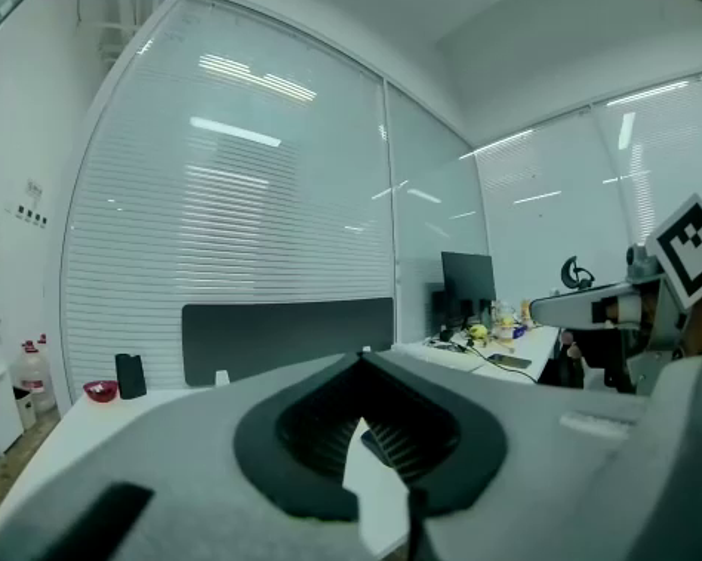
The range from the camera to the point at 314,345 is 76.3 centimeters.
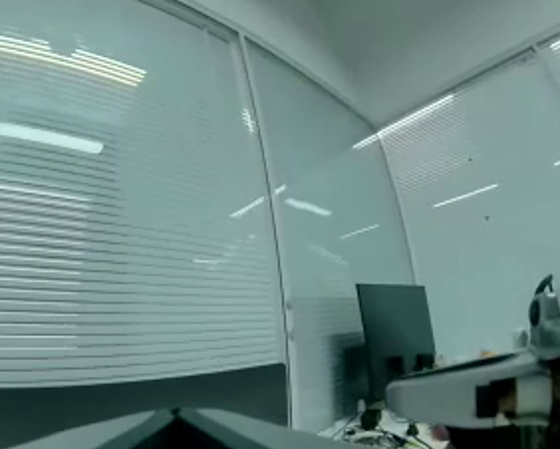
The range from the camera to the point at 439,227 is 177.3 centimeters.
